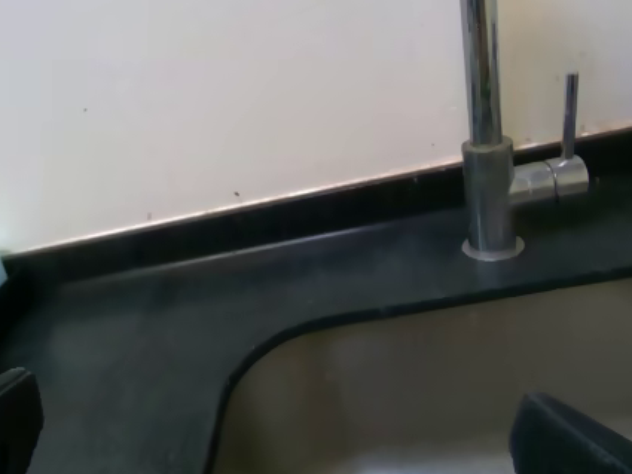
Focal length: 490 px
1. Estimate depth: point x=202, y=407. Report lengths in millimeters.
approx. 317 millimeters
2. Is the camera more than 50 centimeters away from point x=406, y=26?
no
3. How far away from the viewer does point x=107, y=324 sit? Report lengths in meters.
approx. 0.430 meters
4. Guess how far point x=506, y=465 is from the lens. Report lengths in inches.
approx. 16.2 inches
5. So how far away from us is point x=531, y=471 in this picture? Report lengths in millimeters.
approx. 95 millimeters
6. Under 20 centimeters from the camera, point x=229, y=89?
no
